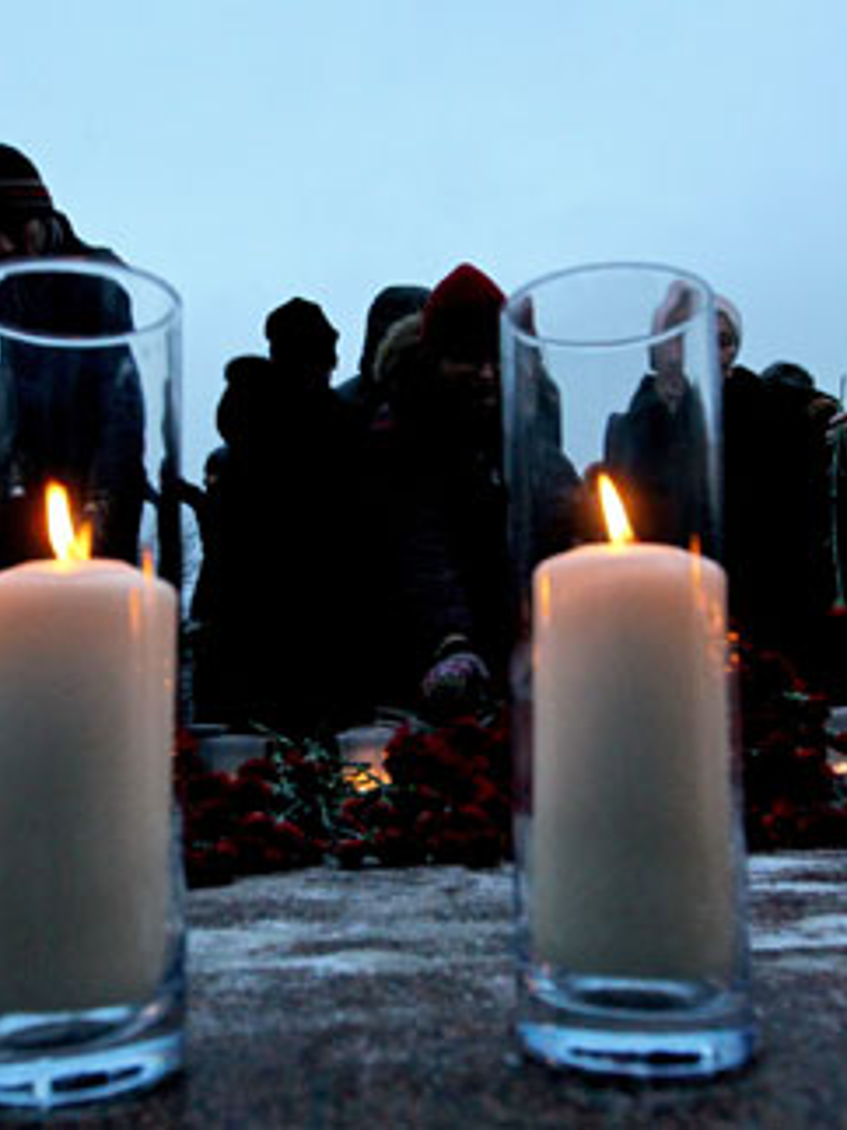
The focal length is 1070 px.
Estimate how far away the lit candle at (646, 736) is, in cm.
68.6
